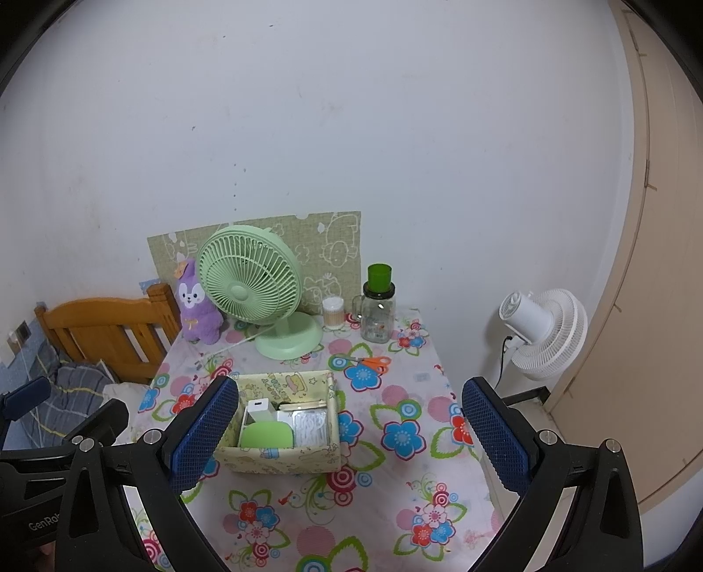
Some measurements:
Relative to the camera, pixel <417, 402> sits at a depth of 19.7 inches.
In camera coordinates, pixel <562, 374> has a depth of 40.8 inches.
Depth-wise, of pixel <385, 516> and pixel <548, 314>, the nearer is pixel <385, 516>.
As far as I can tell, pixel <534, 243> is 27.4 inches from the camera.
Pixel <520, 166> sits 22.3 inches from the camera.
The distance between the lens and pixel <238, 198> is 22.8 inches.
The 3D distance between pixel <520, 166> and pixel <385, 516> comes to 33.4 inches.
